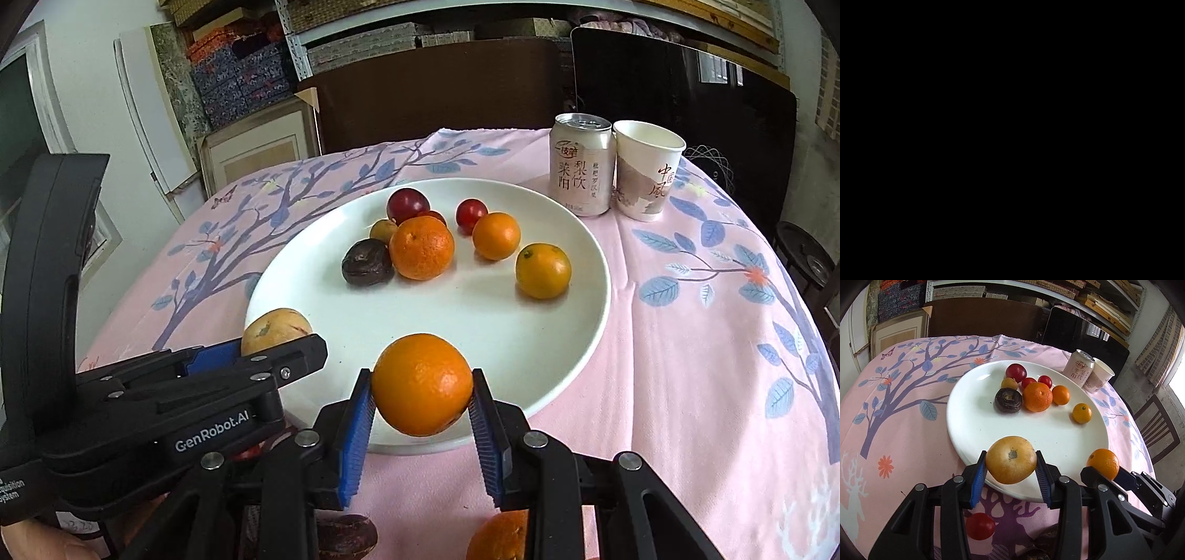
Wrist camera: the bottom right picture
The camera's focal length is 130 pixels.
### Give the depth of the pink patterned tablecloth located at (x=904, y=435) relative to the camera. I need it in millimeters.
144 millimeters

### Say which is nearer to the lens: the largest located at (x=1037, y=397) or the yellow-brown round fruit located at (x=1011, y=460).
the yellow-brown round fruit

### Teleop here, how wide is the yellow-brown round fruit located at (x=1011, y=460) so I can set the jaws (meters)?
0.041 meters

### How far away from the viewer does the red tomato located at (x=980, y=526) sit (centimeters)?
9.1 centimeters

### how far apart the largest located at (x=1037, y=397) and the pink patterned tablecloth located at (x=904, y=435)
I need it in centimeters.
20.2 centimeters

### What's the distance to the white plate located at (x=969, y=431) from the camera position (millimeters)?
163 millimeters

